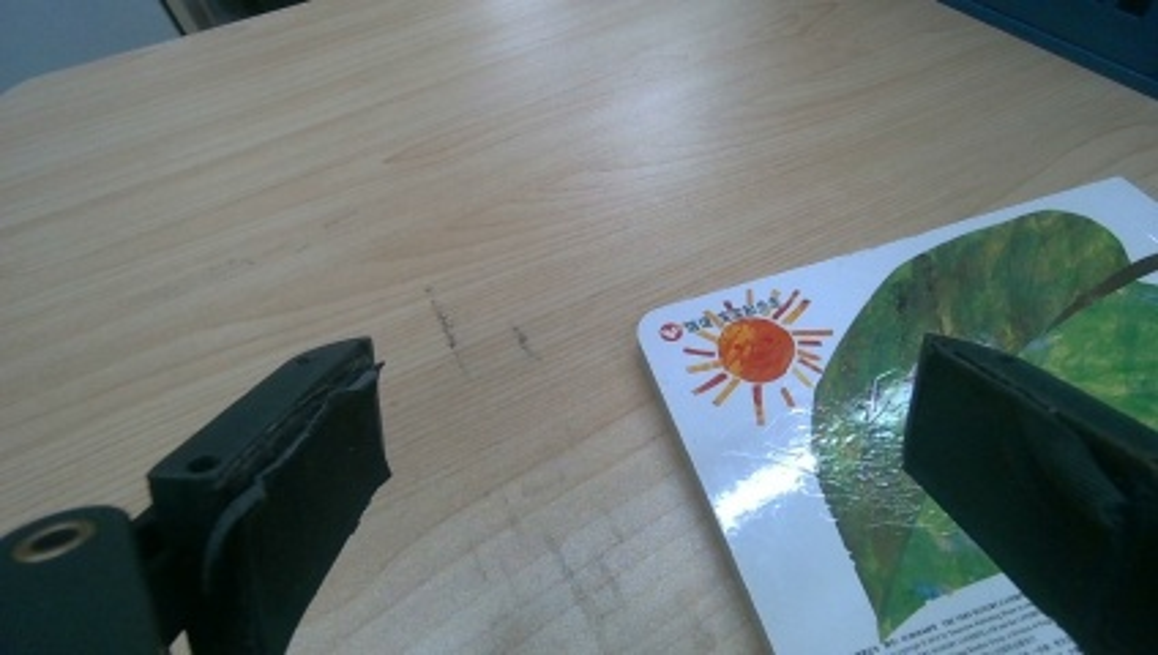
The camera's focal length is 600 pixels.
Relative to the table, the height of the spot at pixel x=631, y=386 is 0 cm.
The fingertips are 6 cm off the table.
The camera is 16 cm above the table.
